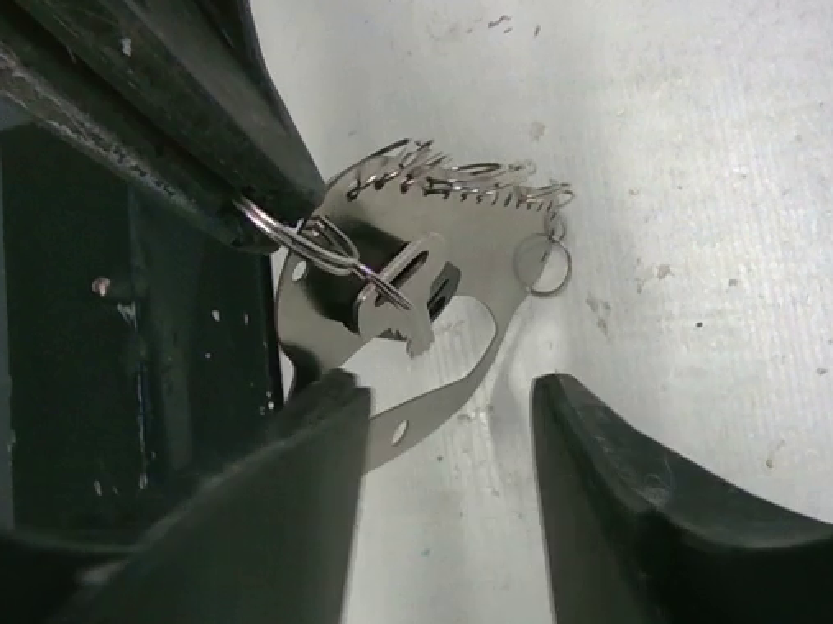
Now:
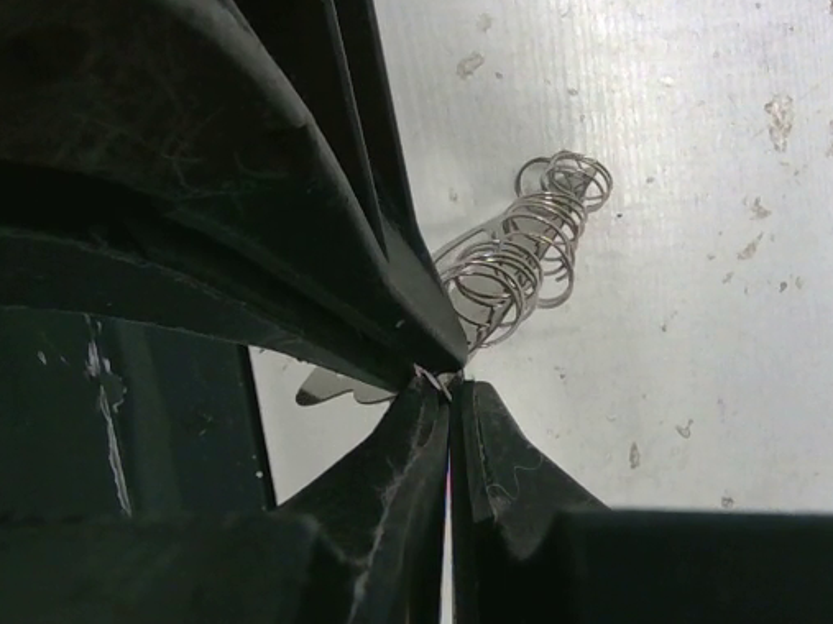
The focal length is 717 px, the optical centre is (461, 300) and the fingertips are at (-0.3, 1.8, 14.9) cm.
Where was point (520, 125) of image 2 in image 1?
[577, 231]
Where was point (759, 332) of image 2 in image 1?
out of view
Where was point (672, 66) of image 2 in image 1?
[747, 155]
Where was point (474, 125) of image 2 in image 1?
[527, 235]
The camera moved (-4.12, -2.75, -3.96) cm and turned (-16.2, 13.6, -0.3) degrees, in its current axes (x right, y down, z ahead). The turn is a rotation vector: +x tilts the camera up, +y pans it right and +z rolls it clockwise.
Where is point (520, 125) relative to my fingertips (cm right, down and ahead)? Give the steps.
In image 1: (577, 231)
Lens distortion: small
Without the rotation = (577, 231) rotated by (16.2, -13.6, 0.3) degrees = (408, 16)
Shift in x = 408 - 520 = -112 px
Pixels from centre = 408 - 461 = -53 px
Depth = (focal length * move right - pixels from centre * move ahead) / shift = (717 * (-4.12) - (-53) * (-3.96)) / (-112) = (-2954.04 - 209.88) / (-112) = -3163.92 / (-112) = 28.2 cm
Right of the camera = (x - centre x) * depth / focal length = (520 - 461) * 28.2 / 717 = 2.3 cm
Down from the camera = (y - centre y) * depth / focal length = (125 - 300) * 28.2 / 717 = -6.9 cm
From the fingertips = (right, down, depth) - fingertips = (2.3, -6.9, 28.2) - (-0.3, 1.8, 14.9) = (2.6, -8.7, 13.3) cm
Between the fingers? no
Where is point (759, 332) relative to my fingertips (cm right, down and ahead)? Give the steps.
In image 1: out of view, so can't triangulate
Depth by eye: about 29.2 cm
Right of the camera = (x - centre x) * depth / focal length = (759 - 461) * 29.2 / 717 = 12.1 cm
Down from the camera = (y - centre y) * depth / focal length = (332 - 300) * 29.2 / 717 = 1.3 cm
From the fingertips = (right, down, depth) - fingertips = (12.1, 1.3, 29.2) - (-0.3, 1.8, 14.9) = (12.4, -0.5, 14.3) cm
Between the fingers? no
